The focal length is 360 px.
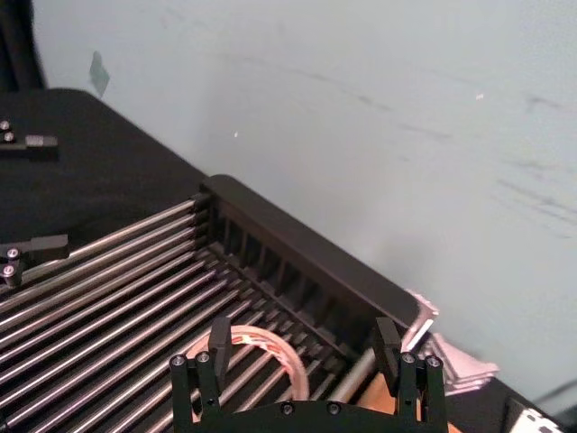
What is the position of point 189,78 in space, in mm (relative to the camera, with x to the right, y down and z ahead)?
(-130, -185, 454)

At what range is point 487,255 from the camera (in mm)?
290

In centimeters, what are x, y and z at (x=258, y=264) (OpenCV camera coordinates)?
(-3.0, 3.9, 32.5)

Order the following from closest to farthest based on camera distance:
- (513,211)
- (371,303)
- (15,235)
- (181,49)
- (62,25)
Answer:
(371,303)
(513,211)
(15,235)
(181,49)
(62,25)

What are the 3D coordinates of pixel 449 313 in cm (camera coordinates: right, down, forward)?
(15.1, 8.7, 33.5)

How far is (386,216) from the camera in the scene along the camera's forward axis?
0.341 metres

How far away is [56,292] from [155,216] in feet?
0.290

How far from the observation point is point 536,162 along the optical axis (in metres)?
0.244

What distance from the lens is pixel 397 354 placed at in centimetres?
16.2

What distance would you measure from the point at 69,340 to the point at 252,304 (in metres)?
0.143

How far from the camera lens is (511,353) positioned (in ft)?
1.010

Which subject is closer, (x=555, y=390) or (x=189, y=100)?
(x=555, y=390)

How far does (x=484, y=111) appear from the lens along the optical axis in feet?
0.830

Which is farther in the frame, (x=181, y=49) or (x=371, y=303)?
(x=181, y=49)

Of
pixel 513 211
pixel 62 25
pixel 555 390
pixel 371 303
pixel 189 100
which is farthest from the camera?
pixel 62 25

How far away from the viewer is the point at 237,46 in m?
0.383

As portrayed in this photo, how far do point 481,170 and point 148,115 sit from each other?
0.482 m

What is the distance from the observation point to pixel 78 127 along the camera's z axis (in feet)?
1.798

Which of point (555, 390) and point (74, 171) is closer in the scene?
point (555, 390)

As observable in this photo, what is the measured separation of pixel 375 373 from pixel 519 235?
5.94 inches

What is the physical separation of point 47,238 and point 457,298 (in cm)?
32.3

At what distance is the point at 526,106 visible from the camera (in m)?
0.236

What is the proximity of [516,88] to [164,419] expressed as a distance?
0.322 meters
